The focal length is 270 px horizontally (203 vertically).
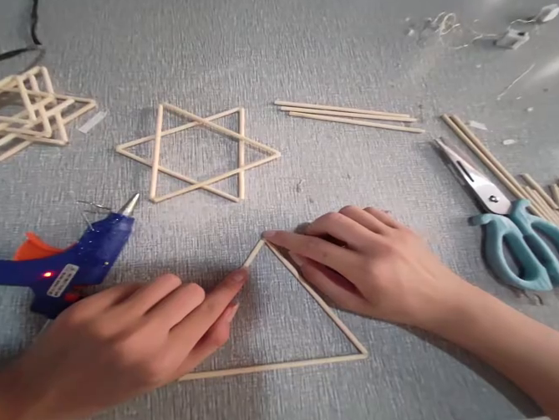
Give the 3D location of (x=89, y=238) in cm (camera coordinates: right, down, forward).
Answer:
(-14.1, 2.8, 19.7)

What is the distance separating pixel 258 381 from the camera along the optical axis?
0.675ft

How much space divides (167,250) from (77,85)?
22.9 centimetres

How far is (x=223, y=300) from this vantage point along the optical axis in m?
0.194

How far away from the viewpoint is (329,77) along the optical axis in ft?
0.959

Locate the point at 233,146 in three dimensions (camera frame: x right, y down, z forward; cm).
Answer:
(-4.4, -8.0, 25.7)

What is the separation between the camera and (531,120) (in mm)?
313

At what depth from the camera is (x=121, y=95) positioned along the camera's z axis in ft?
0.843

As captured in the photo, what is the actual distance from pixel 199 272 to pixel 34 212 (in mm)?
153

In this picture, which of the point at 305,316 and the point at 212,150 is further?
the point at 212,150

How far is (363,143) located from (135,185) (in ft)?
0.731

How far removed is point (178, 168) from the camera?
0.243m

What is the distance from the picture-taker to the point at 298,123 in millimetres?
271

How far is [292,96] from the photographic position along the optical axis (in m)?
0.279

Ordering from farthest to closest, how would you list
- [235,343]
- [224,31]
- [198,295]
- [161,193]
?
1. [224,31]
2. [161,193]
3. [235,343]
4. [198,295]

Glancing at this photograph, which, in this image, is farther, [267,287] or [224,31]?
[224,31]

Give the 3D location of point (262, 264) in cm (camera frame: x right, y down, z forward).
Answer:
(-1.4, 6.1, 22.8)

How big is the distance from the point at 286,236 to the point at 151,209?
12.1 cm

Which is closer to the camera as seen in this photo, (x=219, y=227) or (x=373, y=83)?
(x=219, y=227)

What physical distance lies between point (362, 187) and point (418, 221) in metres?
0.066

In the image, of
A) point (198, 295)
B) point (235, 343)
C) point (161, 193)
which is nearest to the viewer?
point (198, 295)

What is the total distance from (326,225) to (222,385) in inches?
6.89

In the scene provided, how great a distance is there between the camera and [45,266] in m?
0.191
